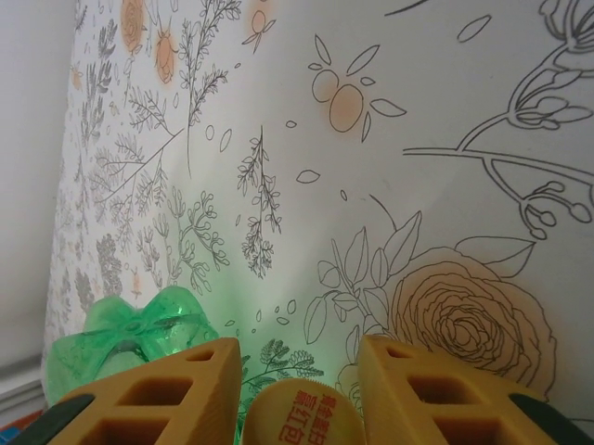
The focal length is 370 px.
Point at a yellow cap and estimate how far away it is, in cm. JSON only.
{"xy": [302, 412], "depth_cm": 8.0}
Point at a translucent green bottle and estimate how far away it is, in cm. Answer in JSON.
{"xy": [124, 337], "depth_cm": 12.4}
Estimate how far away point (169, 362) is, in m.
0.077
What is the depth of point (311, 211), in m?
0.116
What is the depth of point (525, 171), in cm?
7.2
